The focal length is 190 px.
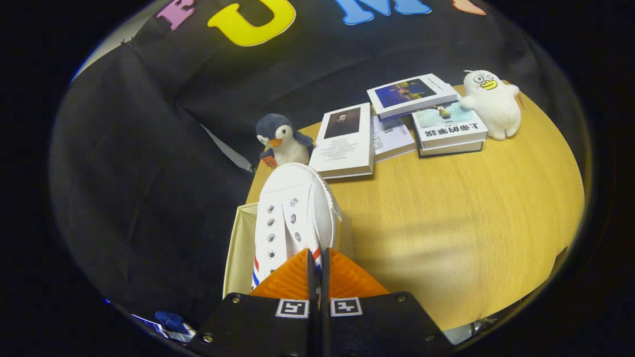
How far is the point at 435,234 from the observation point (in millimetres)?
299

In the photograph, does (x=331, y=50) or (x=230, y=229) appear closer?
(x=331, y=50)

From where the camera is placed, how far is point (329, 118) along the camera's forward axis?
59.2 cm

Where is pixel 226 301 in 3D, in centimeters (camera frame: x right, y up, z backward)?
(-4.3, -6.7, -6.2)

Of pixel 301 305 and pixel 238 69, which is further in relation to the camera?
pixel 238 69

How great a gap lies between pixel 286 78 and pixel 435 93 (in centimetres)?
56.5

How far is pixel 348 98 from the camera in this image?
70.9 centimetres

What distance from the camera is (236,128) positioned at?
913 mm

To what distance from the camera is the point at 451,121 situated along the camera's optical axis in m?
0.34

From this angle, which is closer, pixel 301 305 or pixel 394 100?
pixel 301 305

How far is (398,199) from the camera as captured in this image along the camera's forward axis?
1.266 feet

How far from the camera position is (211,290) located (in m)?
0.66

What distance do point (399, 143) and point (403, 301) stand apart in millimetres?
441

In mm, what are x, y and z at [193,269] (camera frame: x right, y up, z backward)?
(-605, -508, -646)

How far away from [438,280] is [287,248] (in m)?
0.31

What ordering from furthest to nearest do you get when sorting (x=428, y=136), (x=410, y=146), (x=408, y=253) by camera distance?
(x=410, y=146) > (x=428, y=136) > (x=408, y=253)

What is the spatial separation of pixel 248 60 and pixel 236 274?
83.2 centimetres

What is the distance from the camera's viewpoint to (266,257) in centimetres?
14.7

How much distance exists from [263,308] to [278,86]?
2.699ft

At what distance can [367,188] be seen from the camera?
1.460 feet

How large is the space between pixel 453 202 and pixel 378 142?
0.26 meters

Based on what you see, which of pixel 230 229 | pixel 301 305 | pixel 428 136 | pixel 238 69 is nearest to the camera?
pixel 301 305

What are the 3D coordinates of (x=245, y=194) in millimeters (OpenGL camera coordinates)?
(-433, -113, -1053)
